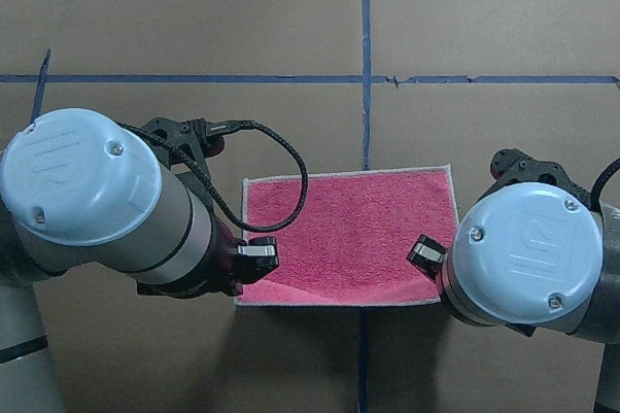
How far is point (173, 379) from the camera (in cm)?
76.6
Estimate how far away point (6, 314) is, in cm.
42.6
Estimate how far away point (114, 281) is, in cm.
80.3
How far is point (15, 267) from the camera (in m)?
0.422
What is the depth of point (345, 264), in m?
0.812
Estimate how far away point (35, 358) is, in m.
0.435
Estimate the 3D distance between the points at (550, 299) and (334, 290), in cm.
44.4
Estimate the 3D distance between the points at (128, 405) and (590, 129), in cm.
61.2
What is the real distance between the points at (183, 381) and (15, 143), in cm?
43.8
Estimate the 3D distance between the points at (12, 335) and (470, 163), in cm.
54.8
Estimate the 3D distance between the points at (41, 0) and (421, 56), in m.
0.497
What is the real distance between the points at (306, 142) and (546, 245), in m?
0.519
